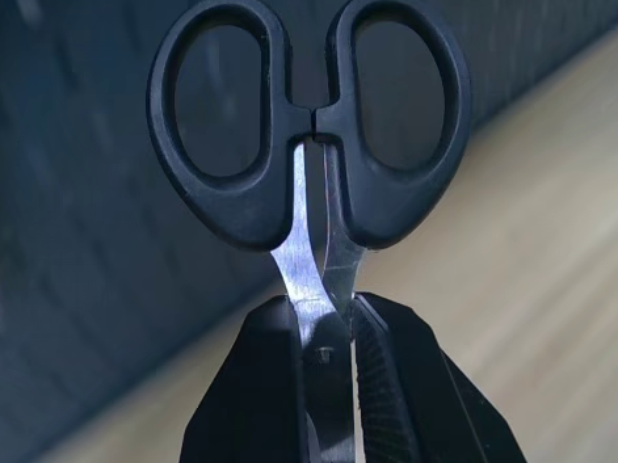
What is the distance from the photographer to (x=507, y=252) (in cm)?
27.8

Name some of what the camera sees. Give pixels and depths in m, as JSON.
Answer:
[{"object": "black scissors", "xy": [311, 143], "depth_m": 0.094}]

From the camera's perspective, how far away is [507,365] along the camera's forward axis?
9.38 inches

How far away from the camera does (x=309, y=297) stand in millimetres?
92

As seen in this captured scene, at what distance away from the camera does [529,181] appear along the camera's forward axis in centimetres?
30.7

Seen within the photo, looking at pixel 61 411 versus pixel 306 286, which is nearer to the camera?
pixel 306 286

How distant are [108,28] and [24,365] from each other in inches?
5.60

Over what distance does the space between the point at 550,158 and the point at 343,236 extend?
267 millimetres

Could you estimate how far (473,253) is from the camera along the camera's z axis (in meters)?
0.280

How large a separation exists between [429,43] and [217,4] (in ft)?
0.131

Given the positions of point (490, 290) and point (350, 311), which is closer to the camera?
point (350, 311)

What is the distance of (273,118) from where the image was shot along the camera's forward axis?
0.092 meters

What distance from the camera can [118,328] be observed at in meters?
0.231

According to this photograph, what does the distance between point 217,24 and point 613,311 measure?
0.234 meters

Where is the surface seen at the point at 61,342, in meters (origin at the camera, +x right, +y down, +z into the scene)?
(-0.107, 0.048, 0.214)

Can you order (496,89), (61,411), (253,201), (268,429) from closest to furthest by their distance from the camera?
1. (268,429)
2. (253,201)
3. (61,411)
4. (496,89)

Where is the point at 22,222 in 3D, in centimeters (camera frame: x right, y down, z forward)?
(-9.8, -0.3, 17.3)

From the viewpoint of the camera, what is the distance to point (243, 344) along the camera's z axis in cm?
8.0
